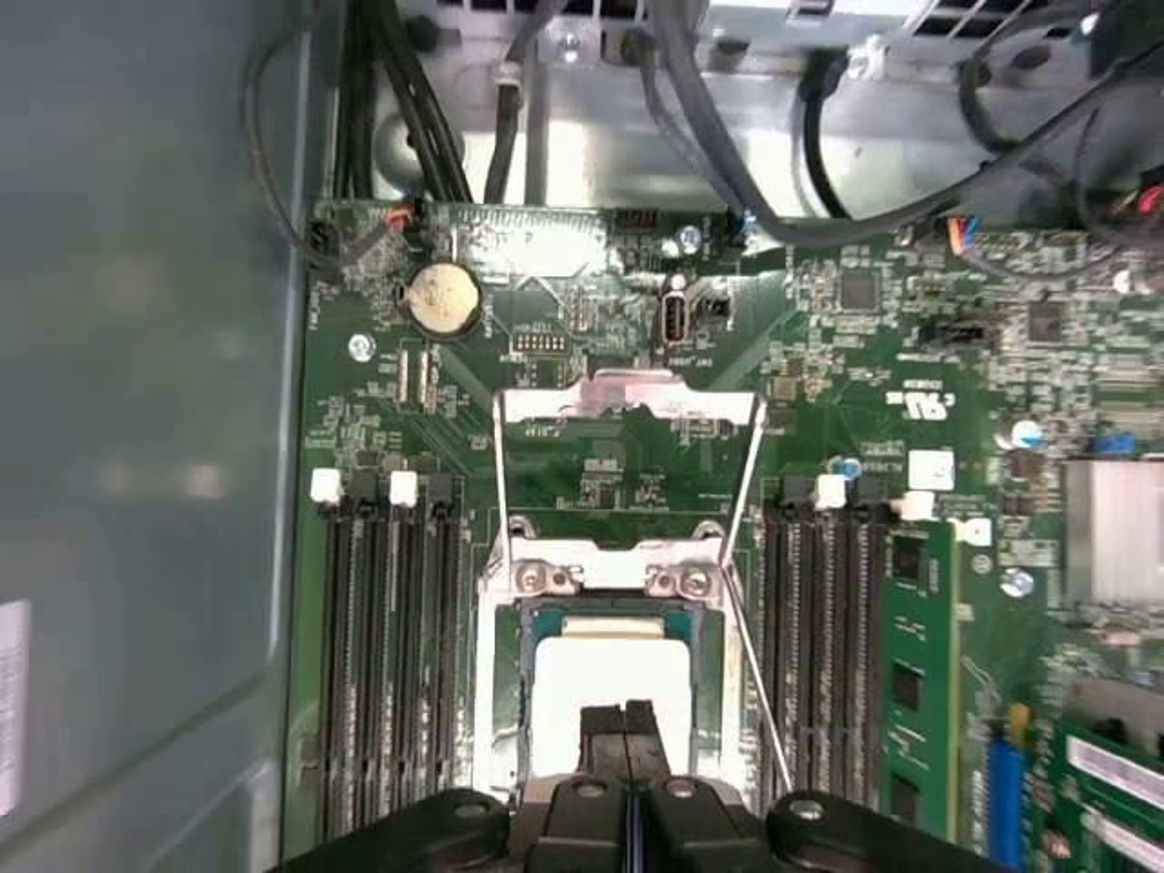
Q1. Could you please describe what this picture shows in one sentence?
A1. A black gripper is positioned over the inside of an open computer, where a green circuit board with memory slots, a processor socket and several dark cables can be seen.

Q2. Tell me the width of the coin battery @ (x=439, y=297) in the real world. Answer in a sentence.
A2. The coin battery @ (x=439, y=297) is roughly 2.3 cm across.

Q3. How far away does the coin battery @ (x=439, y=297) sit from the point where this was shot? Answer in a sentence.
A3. The photo places the coin battery @ (x=439, y=297) at a depth of 20.5 cm.

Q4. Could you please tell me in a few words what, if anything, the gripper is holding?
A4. Nothing visible between its fingers.

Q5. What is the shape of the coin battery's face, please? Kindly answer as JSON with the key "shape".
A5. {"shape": "round"}

